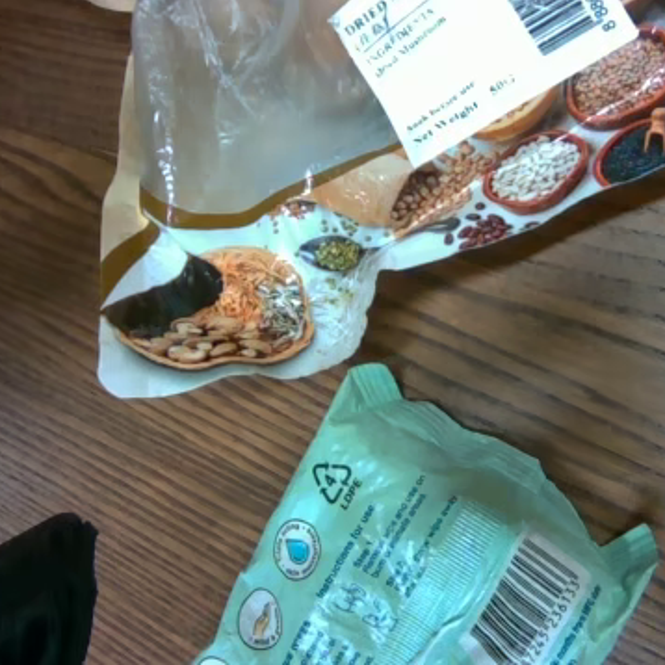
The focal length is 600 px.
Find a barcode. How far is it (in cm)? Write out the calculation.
Pixel: (515, 630)
Edges: (494, 592), (557, 628)
Span in pixels = sqrt((557 - 494)**2 + (628 - 592)**2) = 73 px
Real span ~ 1.4 cm
Distance = focal length * real span / span in pixels = 600 * 1.4 / 73 = 11.5 cm
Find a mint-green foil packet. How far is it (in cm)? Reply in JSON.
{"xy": [431, 563], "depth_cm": 12.5}
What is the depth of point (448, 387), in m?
0.150
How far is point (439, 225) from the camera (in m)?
0.118
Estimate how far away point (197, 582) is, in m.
0.167
